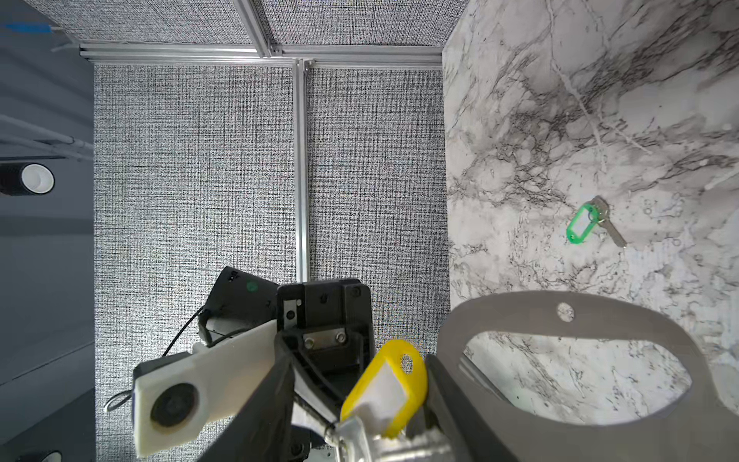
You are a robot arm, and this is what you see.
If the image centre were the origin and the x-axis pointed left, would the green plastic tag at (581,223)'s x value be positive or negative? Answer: Negative.
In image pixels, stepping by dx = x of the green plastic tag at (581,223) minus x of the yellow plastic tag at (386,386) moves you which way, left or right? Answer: Right.
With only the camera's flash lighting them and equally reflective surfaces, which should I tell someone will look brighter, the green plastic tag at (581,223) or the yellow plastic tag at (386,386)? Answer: The yellow plastic tag.
